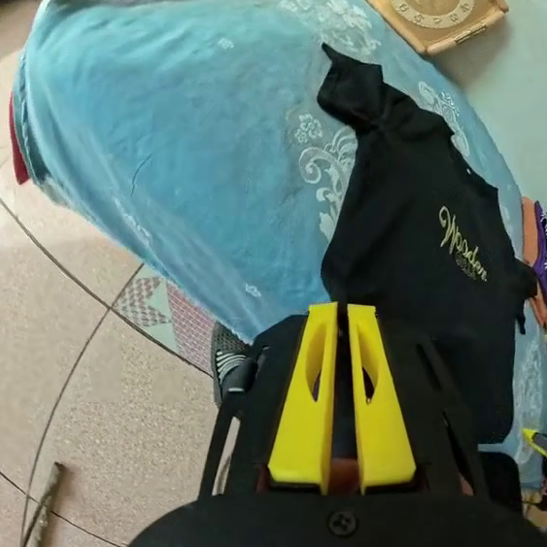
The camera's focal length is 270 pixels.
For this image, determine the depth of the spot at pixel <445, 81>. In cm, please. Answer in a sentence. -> The estimated depth of the spot at pixel <445, 81> from the camera is 68.1 cm.
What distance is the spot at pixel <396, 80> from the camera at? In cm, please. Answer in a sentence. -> The estimated depth of the spot at pixel <396, 80> from the camera is 52.4 cm.
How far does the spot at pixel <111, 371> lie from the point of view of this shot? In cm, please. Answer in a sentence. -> The estimated depth of the spot at pixel <111, 371> from the camera is 67.6 cm.
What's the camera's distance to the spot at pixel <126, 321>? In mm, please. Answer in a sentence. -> The spot at pixel <126, 321> has a depth from the camera of 731 mm.
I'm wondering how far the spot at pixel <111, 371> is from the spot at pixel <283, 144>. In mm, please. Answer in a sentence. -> The spot at pixel <111, 371> lies at a distance from the spot at pixel <283, 144> of about 714 mm.
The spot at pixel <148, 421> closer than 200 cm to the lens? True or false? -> True.
